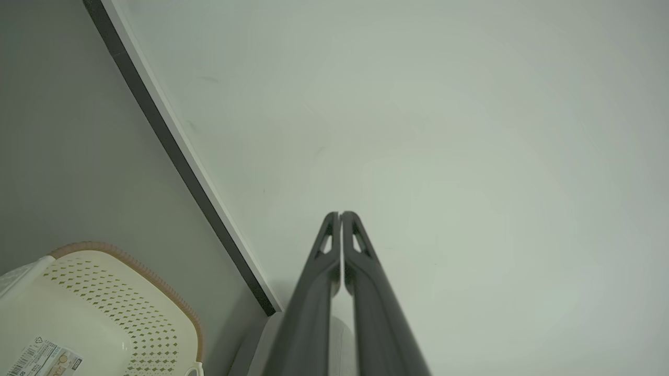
Input: Can you see whether the point at (498,72) or the point at (192,148) is farther from the camera?
Output: the point at (192,148)
Input: Is the point at (232,215) out past 200 cm from the camera? Answer yes or no.
Output: no
Input: Give me the depth of the point at (159,190). I need it in cm. Roughly is fine.
Output: about 59 cm
Input: Is it the point at (608,321) or the point at (391,24) that's closer to the camera?
Output: the point at (391,24)
